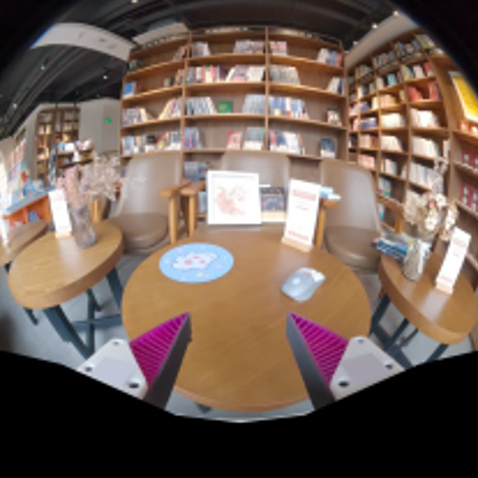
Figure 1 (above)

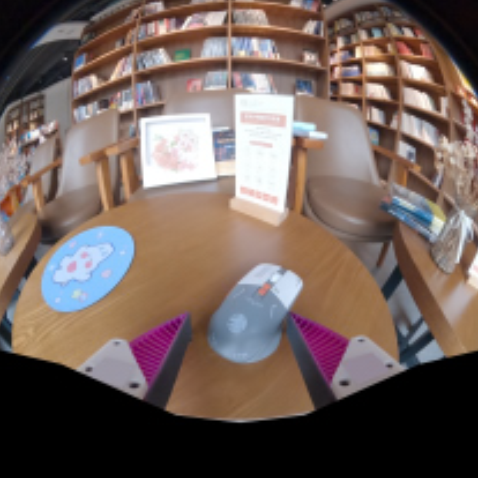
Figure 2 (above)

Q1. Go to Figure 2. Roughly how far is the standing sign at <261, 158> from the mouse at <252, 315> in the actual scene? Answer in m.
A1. 0.25 metres

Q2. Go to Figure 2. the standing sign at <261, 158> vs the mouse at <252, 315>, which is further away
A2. the standing sign

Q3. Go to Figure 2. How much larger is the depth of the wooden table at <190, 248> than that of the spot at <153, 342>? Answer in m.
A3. 0.19 metres

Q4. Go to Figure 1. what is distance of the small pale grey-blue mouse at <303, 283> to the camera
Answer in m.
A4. 0.42 metres

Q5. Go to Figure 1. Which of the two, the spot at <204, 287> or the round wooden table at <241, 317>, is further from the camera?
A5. the spot at <204, 287>

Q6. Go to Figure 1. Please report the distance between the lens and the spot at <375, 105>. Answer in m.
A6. 2.11 metres

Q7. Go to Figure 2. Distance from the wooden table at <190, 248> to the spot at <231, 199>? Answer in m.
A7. 0.14 metres

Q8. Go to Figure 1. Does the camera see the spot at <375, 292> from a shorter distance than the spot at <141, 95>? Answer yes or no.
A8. yes

